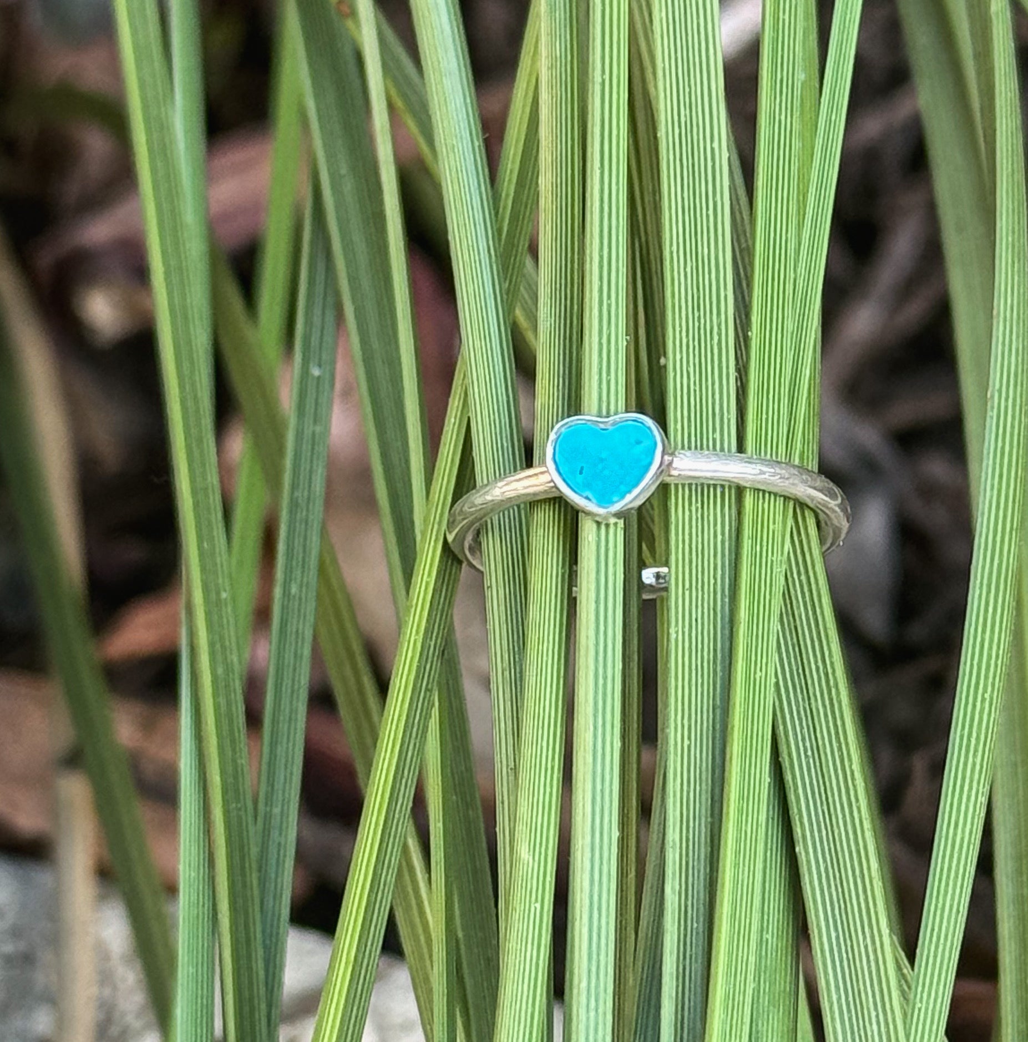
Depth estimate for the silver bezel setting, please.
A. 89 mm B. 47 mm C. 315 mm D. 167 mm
A
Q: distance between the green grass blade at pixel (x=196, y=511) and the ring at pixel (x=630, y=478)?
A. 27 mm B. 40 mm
A
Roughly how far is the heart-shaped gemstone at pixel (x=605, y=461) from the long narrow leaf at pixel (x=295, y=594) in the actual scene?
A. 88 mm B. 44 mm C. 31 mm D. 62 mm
C
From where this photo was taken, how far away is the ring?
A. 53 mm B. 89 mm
B
